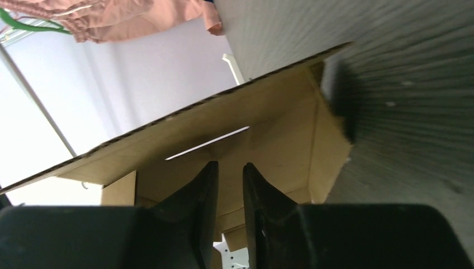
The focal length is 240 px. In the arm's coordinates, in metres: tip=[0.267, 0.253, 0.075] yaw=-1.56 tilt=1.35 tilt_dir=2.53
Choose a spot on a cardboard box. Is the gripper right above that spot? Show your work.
Cardboard box: at (292, 141)
Where the gripper would land: (229, 166)
Error right in the image ≈ -0.004 m
Error up in the image ≈ 0.012 m
Image right, in the arm's axes = (cos(yaw), sin(yaw)) = (cos(-1.56), sin(-1.56)) = (0.011, -1.000)
Image up, in the arm's axes = (-sin(yaw), cos(yaw)) = (1.000, 0.011)
Move = error right × image right + error up × image up = -0.004 × (0.011, -1.000) + 0.012 × (1.000, 0.011) = (0.012, 0.004) m
Goal = tip + move = (0.267, 0.253) + (0.012, 0.004) = (0.279, 0.257) m
Length of the move = √(0.012² + 0.004²) = 0.013 m
Lined up (within 0.02 m)? 0.013 < 0.02, so yes
